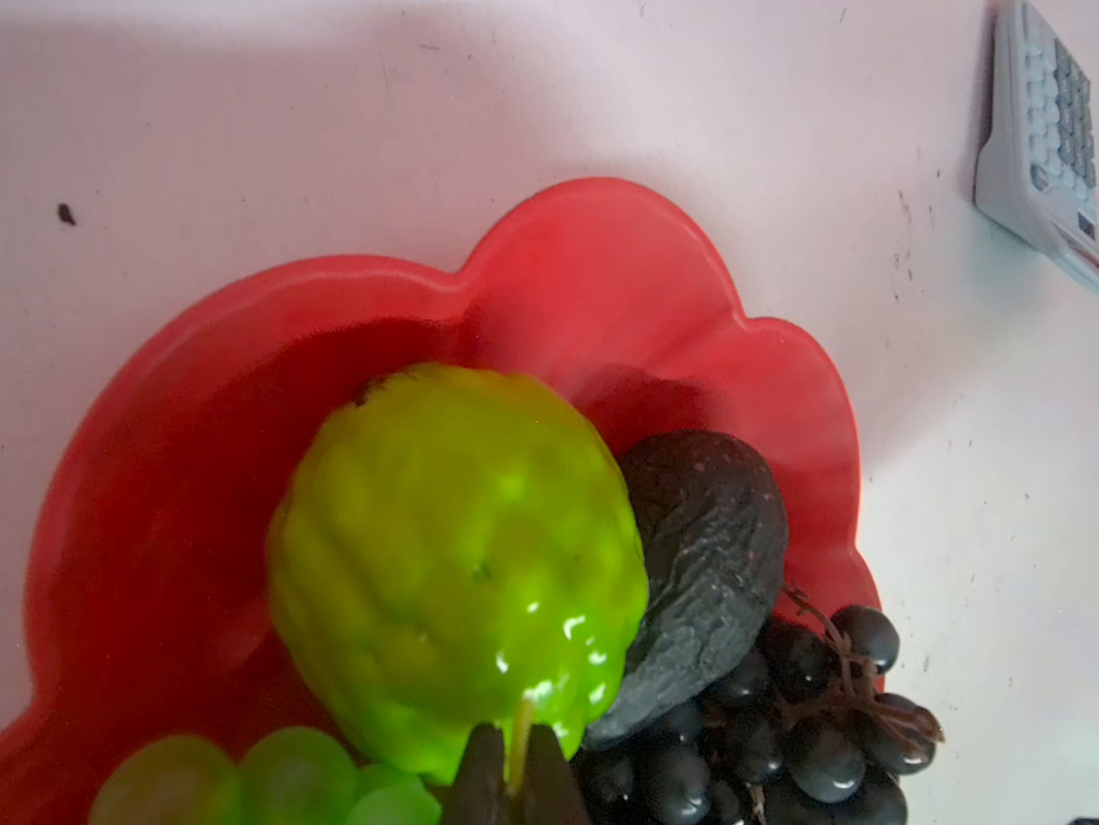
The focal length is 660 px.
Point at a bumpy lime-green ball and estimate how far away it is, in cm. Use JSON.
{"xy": [459, 590], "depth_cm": 10.3}
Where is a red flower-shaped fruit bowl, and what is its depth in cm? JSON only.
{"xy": [589, 297], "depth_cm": 15.9}
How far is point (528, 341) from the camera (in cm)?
16.0
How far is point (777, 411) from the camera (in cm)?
19.9
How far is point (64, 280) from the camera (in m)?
0.128
